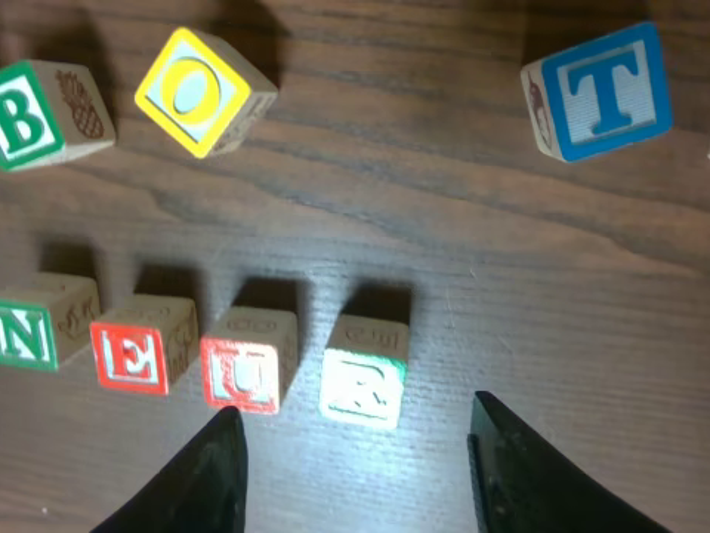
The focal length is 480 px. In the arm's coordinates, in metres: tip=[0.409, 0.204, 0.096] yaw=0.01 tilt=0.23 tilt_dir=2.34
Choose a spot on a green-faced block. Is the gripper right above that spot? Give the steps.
Green-faced block: at (367, 347)
Going straight down, the gripper lands at: (385, 285)
Error right in the image ~ -0.004 m
Error up in the image ~ -0.017 m
Image right, in the arm's axes = (cos(yaw), sin(yaw)) = (cos(0.01), sin(0.01)) = (1.000, 0.010)
Image up, in the arm's axes = (-sin(yaw), cos(yaw)) = (-0.010, 1.000)
Move = error right * image right + error up * image up = -0.004 * (1.000, 0.010) + (-0.017) * (-0.010, 1.000) = (-0.004, -0.017) m
Goal = tip + move = (0.409, 0.204) + (-0.004, -0.017) = (0.405, 0.187) m
Length of the move = sqrt((-0.004)**2 + (-0.017)**2) = 0.017 m
Lined up (within 0.02 m)? 0.017 < 0.02, so yes
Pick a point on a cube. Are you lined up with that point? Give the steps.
Cube: at (596, 86)
Going straight down, the gripper lands at: (385, 285)
Error right in the image ~ 0.060 m
Error up in the image ~ 0.071 m
Image right, in the arm's axes = (cos(yaw), sin(yaw)) = (cos(0.01), sin(0.01)) = (1.000, 0.010)
Image up, in the arm's axes = (-sin(yaw), cos(yaw)) = (-0.010, 1.000)
Move = error right * image right + error up * image up = 0.060 * (1.000, 0.010) + 0.071 * (-0.010, 1.000) = (0.059, 0.072) m
Goal = tip + move = (0.409, 0.204) + (0.059, 0.072) = (0.468, 0.276) m
Length of the move = sqrt(0.059**2 + 0.072**2) = 0.093 m
Lined up (within 0.02 m)? 0.093 >= 0.02, so no
